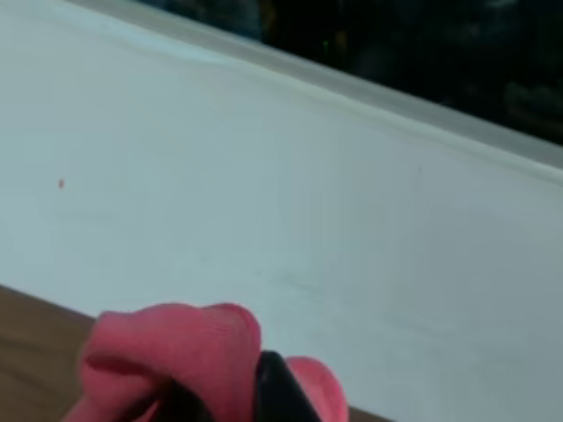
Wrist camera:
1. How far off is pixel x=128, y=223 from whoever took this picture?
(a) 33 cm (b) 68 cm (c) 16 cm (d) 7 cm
(b)
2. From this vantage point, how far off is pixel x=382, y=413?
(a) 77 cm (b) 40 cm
(a)
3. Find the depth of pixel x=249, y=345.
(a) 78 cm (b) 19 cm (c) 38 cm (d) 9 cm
(d)
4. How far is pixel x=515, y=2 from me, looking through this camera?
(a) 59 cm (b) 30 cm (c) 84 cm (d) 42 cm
(a)
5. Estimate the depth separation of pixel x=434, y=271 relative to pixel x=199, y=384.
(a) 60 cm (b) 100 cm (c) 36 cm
(a)
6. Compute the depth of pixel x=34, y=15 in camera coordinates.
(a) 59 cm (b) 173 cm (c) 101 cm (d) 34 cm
(a)
